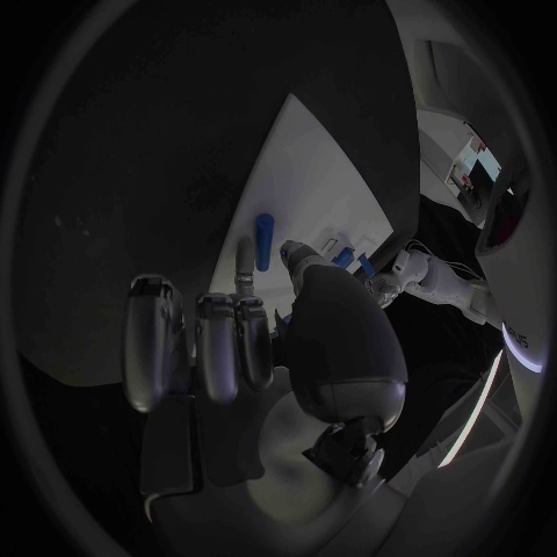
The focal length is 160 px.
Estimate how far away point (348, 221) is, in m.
0.19
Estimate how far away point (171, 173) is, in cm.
7.3
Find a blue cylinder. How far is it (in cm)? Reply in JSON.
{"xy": [266, 223], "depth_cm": 11.8}
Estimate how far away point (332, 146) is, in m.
0.10
